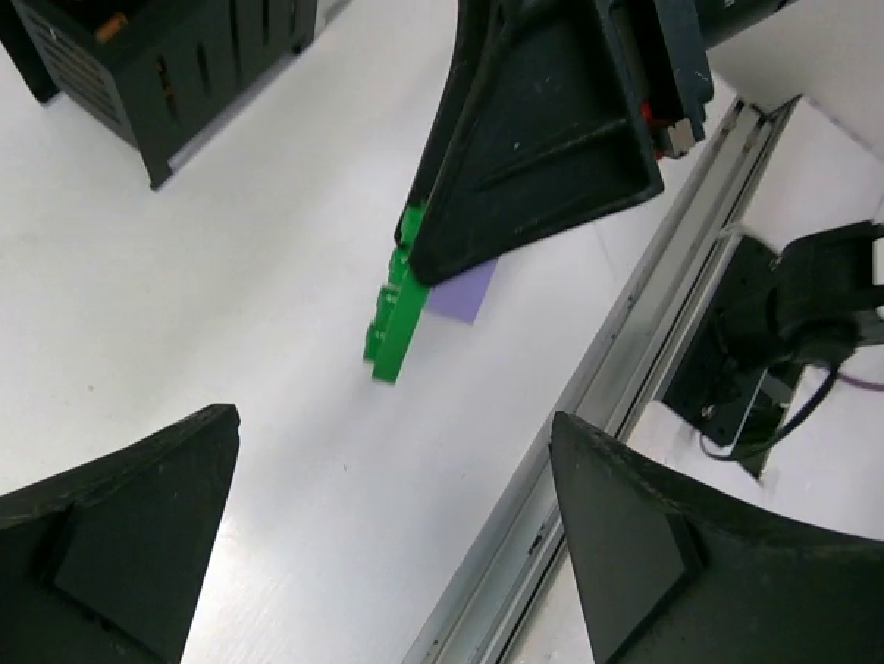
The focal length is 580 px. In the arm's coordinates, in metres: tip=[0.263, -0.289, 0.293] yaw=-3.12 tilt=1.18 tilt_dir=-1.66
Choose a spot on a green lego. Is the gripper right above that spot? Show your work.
Green lego: at (403, 297)
Going straight down, the gripper lands at: (310, 486)
Error right in the picture ~ 0.012 m
Error up in the picture ~ 0.052 m
Picture right, in the arm's axes = (cos(yaw), sin(yaw)) = (cos(-3.12), sin(-3.12)) = (-1.000, -0.022)
Picture up, in the arm's axes = (-sin(yaw), cos(yaw)) = (0.022, -1.000)
Move = error right * picture right + error up * picture up = 0.012 * (-1.000, -0.022) + 0.052 * (0.022, -1.000) = (-0.011, -0.052) m
Goal = tip + move = (0.263, -0.289) + (-0.011, -0.052) = (0.252, -0.341) m
Length of the move = sqrt((-0.011)**2 + (-0.052)**2) = 0.053 m
Lined up (within 0.02 m)? 0.053 >= 0.02, so no
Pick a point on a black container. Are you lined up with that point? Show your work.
Black container: at (154, 66)
Going straight down, the gripper lands at: (310, 486)
Error right in the picture ~ -0.110 m
Error up in the picture ~ 0.224 m
Picture right, in the arm's axes = (cos(yaw), sin(yaw)) = (cos(-3.12), sin(-3.12)) = (-1.000, -0.022)
Picture up, in the arm's axes = (-sin(yaw), cos(yaw)) = (0.022, -1.000)
Move = error right * picture right + error up * picture up = -0.110 * (-1.000, -0.022) + 0.224 * (0.022, -1.000) = (0.115, -0.222) m
Goal = tip + move = (0.263, -0.289) + (0.115, -0.222) = (0.378, -0.511) m
Length of the move = sqrt(0.115**2 + (-0.222)**2) = 0.250 m
Lined up (within 0.02 m)? 0.250 >= 0.02, so no
